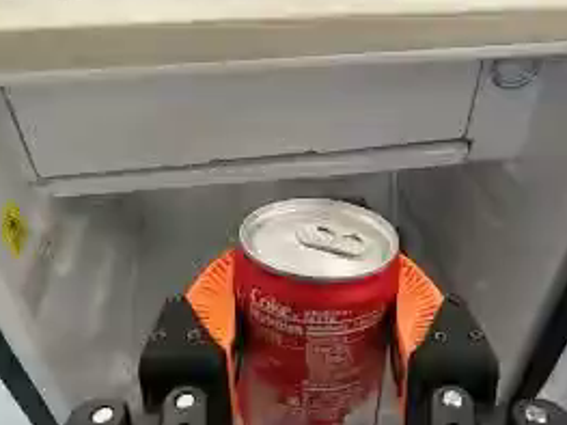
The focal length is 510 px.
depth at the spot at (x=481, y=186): 0.50 m.
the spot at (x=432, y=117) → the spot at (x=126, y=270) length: 0.39 m.
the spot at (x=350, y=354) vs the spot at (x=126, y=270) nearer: The spot at (x=350, y=354).
